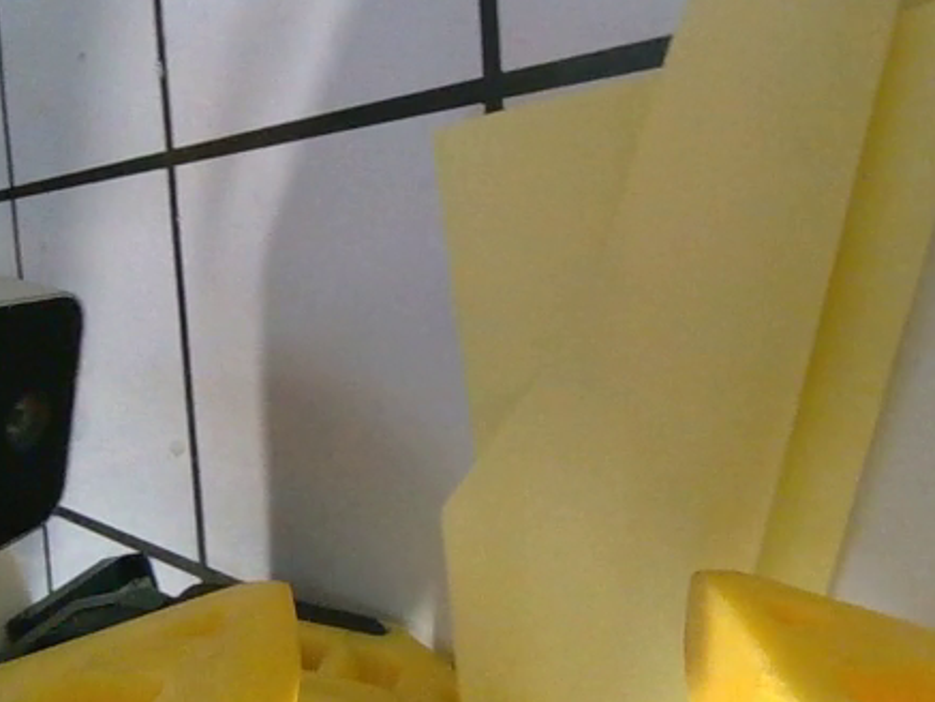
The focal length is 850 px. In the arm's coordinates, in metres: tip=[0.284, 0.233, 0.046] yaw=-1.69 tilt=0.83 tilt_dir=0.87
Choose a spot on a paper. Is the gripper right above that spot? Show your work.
Paper: at (704, 388)
Going straight down, the gripper lands at: (616, 562)
Error right in the picture ≈ 0.012 m
Error up in the picture ≈ 0.024 m
Picture right, in the arm's axes = (cos(yaw), sin(yaw)) = (cos(-1.69), sin(-1.69)) = (-0.119, -0.993)
Picture up, in the arm's axes = (-sin(yaw), cos(yaw)) = (0.993, -0.119)
Move = error right · picture right + error up · picture up = 0.012 · (-0.119, -0.993) + 0.024 · (0.993, -0.119) = (0.022, -0.015) m
Goal = tip + move = (0.284, 0.233) + (0.022, -0.015) = (0.306, 0.218) m
Distance to move = √(0.022² + (-0.015)²) = 0.027 m
Lined up (within 0.02 m)? 0.027 ≥ 0.02, so no
